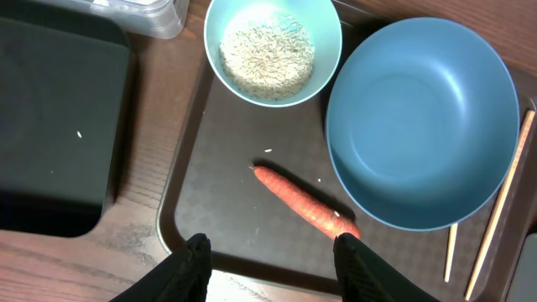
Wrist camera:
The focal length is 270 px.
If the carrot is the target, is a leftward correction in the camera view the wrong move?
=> yes
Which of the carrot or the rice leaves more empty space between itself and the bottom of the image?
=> the rice
